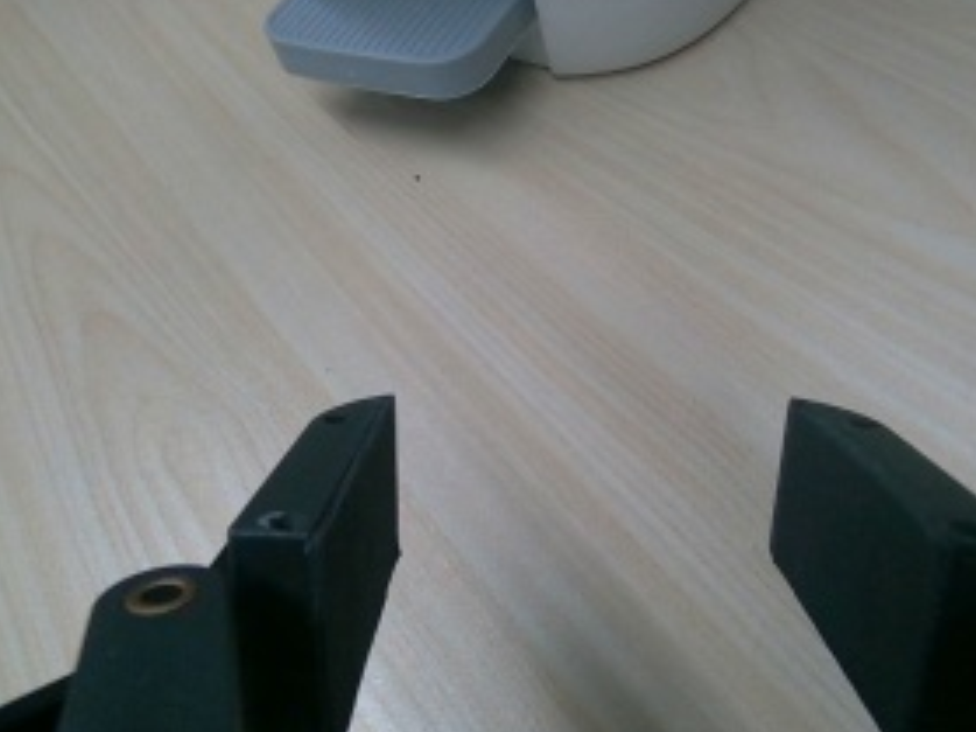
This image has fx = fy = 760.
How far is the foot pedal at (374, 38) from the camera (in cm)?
19.9
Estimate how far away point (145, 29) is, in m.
0.27
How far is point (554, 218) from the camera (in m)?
0.19
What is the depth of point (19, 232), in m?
0.23
